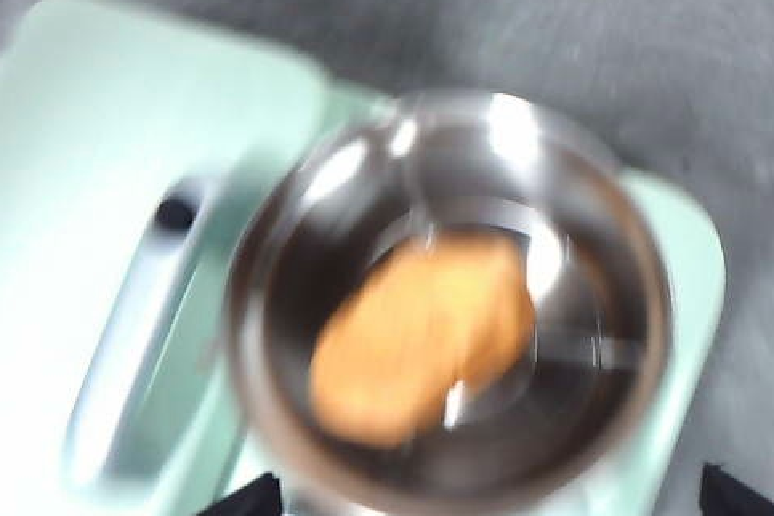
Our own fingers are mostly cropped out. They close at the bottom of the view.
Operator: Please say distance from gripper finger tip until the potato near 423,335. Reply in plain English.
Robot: Right now, the potato near 423,335 is 12.4 centimetres from the gripper tips.
